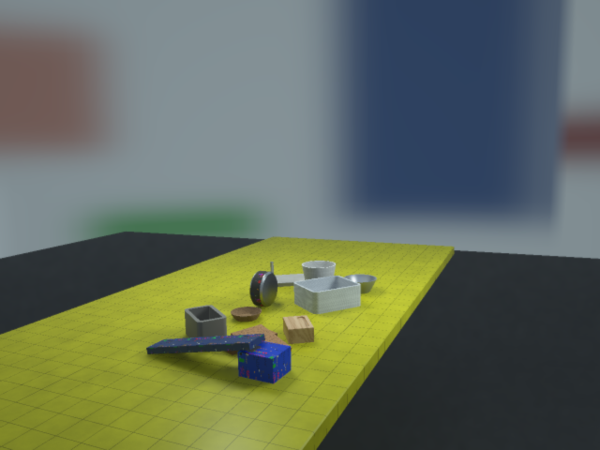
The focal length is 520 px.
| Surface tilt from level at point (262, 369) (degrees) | 90 |
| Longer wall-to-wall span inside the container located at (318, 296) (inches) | 4.8 |
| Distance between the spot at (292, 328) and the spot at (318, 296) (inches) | 7.3 |
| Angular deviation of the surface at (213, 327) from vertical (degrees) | 0 |
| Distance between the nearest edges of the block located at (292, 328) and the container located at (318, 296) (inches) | 3.9 |
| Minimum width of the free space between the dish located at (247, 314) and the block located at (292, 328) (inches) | 3.4 |
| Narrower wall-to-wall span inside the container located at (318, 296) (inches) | 4.1 |
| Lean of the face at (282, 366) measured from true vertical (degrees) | 0 |
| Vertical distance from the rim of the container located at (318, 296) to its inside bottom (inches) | 1.9 |
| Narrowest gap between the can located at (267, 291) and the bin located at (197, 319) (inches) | 5.5 |
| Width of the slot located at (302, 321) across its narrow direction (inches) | 0.6 |
